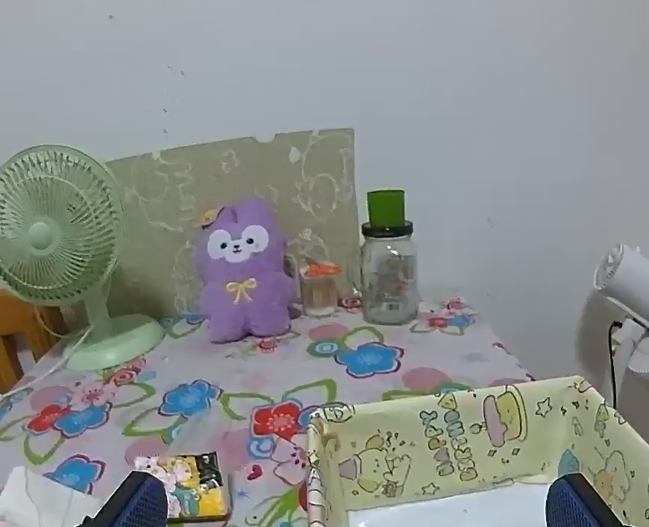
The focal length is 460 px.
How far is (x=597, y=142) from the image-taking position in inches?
28.76

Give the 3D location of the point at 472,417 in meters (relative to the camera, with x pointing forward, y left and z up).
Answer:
(0.279, -0.098, -0.100)

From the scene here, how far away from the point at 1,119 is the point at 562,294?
110.9cm

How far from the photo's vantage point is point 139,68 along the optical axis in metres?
0.675

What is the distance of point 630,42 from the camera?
26.70 inches

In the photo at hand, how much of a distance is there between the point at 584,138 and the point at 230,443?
0.769 meters

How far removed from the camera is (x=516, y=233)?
769 millimetres

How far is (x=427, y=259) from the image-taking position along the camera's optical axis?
77.4cm

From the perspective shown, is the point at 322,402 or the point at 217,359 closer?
the point at 322,402

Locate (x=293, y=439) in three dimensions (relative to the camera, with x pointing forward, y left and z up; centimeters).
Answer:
(40.7, 3.0, -16.3)

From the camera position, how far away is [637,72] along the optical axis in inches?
27.30

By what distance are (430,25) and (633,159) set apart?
0.463 meters

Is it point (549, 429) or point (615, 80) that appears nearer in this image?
point (549, 429)

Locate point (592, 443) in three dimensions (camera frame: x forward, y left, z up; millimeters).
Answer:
(249, -178, -113)

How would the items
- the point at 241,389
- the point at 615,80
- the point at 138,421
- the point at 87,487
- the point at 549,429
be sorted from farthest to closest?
the point at 615,80, the point at 241,389, the point at 138,421, the point at 87,487, the point at 549,429

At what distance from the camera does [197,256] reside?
2.246 feet

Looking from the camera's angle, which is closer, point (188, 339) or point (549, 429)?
point (549, 429)

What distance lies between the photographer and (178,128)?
0.705m

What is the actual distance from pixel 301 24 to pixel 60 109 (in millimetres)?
428

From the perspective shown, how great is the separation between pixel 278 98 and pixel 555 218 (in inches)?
20.57

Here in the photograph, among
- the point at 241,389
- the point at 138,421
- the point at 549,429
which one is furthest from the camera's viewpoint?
the point at 241,389

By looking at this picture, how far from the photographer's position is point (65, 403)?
505 mm

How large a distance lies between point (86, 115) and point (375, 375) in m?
0.632
